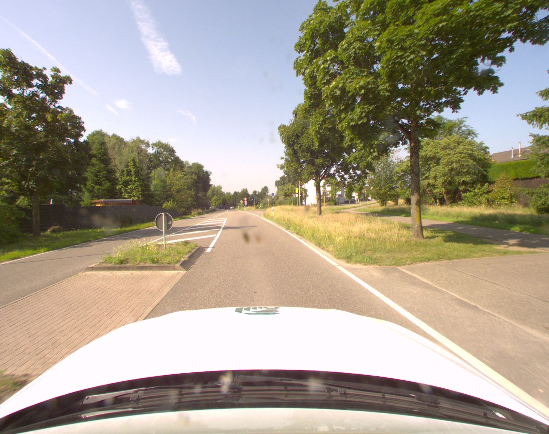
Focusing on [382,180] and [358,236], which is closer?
[358,236]

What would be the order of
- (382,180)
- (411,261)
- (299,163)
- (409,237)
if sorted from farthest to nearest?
(382,180) > (299,163) > (409,237) > (411,261)

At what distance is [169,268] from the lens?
20.0ft

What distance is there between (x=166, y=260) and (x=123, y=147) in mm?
52696

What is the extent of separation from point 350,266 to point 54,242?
11380mm

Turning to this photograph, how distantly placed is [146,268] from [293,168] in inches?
673

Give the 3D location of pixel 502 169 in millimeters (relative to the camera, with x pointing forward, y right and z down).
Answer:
(24799, 19251, -4025)

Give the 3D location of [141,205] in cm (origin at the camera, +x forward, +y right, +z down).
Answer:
(2594, -1319, -115)

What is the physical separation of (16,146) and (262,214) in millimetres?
21081

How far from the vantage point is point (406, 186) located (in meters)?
31.7

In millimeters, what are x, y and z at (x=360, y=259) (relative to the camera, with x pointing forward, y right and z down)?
(6854, 2032, 987)

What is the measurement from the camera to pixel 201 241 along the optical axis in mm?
10039

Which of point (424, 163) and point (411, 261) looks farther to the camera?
point (424, 163)

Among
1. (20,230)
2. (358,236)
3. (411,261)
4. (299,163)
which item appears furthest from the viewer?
(299,163)

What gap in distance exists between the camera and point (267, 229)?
14.4 metres

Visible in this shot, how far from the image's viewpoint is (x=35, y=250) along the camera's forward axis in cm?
925

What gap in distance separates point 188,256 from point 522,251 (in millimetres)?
7913

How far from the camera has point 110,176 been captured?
91.2ft

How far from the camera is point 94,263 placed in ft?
20.0

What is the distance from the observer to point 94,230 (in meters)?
15.7

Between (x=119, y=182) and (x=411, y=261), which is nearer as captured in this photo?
(x=411, y=261)

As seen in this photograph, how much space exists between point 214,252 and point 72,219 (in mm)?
14582

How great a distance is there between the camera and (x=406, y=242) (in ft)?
26.5
